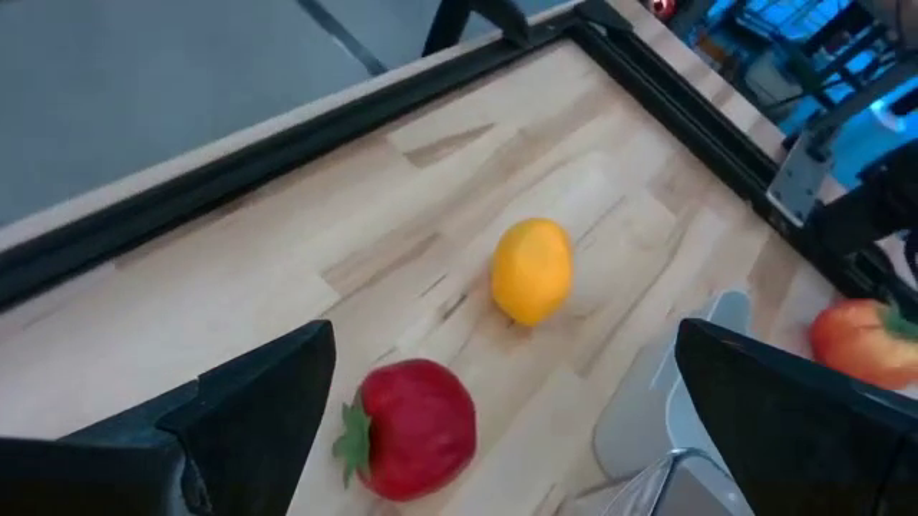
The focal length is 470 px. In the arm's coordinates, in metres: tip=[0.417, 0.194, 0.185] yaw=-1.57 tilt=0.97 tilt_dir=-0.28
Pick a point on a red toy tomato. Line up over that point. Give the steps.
Red toy tomato: pixel (406, 443)
Going straight down, the gripper lands at: (381, 446)
Gap right in the image ≈ 0.010 m
Gap up in the image ≈ 0.001 m
Image right, in the arm's axes = (cos(yaw), sin(yaw)) = (cos(-1.57), sin(-1.57)) = (0.001, -1.000)
Image up, in the arm's axes = (-sin(yaw), cos(yaw)) = (1.000, 0.001)
Move = gap right · image right + gap up · image up = 0.010 · (0.001, -1.000) + 0.001 · (1.000, 0.001) = (0.001, -0.010) m
Target = tip + move = (0.417, 0.194) + (0.001, -0.010) = (0.418, 0.184) m
Length of the move = √(0.001² + (-0.010)²) = 0.010 m
Lined up to begin with (within 0.02 m)? 0.010 < 0.02, so yes
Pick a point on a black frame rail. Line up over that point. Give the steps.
Black frame rail: pixel (93, 238)
Going straight down, the gripper lands at: (381, 446)
Gap right in the image ≈ -0.159 m
Gap up in the image ≈ 0.100 m
Image right, in the arm's axes = (cos(yaw), sin(yaw)) = (cos(-1.57), sin(-1.57)) = (0.001, -1.000)
Image up, in the arm's axes = (-sin(yaw), cos(yaw)) = (1.000, 0.001)
Move = gap right · image right + gap up · image up = -0.159 · (0.001, -1.000) + 0.100 · (1.000, 0.001) = (0.100, 0.159) m
Target = tip + move = (0.417, 0.194) + (0.100, 0.159) = (0.517, 0.353) m
Length of the move = √(0.100² + 0.159²) = 0.188 m
Lined up to begin with (within 0.02 m)? 0.188 ≥ 0.02, so no
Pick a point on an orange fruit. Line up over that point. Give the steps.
Orange fruit: pixel (531, 267)
Going straight down, the gripper lands at: (381, 446)
Gap right in the image ≈ 0.086 m
Gap up in the image ≈ 0.116 m
Image right, in the arm's axes = (cos(yaw), sin(yaw)) = (cos(-1.57), sin(-1.57)) = (0.001, -1.000)
Image up, in the arm's axes = (-sin(yaw), cos(yaw)) = (1.000, 0.001)
Move = gap right · image right + gap up · image up = 0.086 · (0.001, -1.000) + 0.116 · (1.000, 0.001) = (0.116, -0.086) m
Target = tip + move = (0.417, 0.194) + (0.116, -0.086) = (0.533, 0.108) m
Length of the move = √(0.116² + (-0.086)²) = 0.144 m
Lined up to begin with (within 0.02 m)? 0.144 ≥ 0.02, so no
